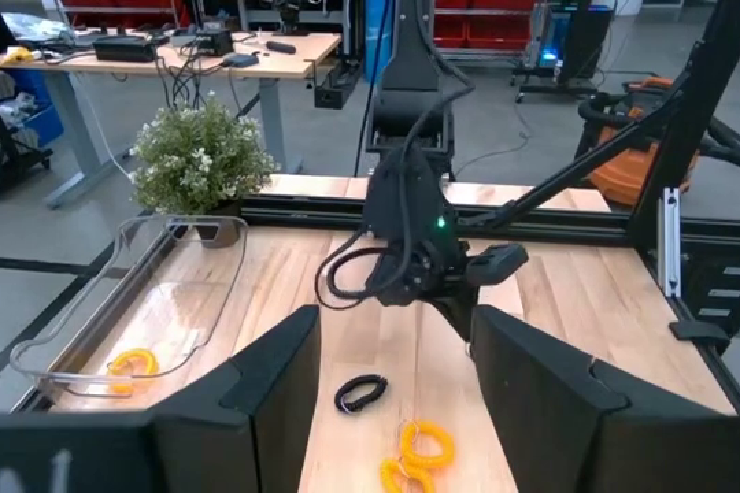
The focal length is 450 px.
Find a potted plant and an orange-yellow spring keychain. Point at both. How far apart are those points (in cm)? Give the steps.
Potted plant: at (210, 166), depth ≈ 58.2 cm
Orange-yellow spring keychain: at (414, 464), depth ≈ 41.4 cm
Gap in the image plane ≈ 39.8 cm
Depth gap = 58.2 - 41.4 = 16.8 cm
Total distance = √(gap in the image plane² + depth gap²) = √(39.8² + 16.8²) = 43.2 cm
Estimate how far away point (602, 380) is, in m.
0.07
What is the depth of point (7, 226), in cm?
229.1
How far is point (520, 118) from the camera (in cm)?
335.2
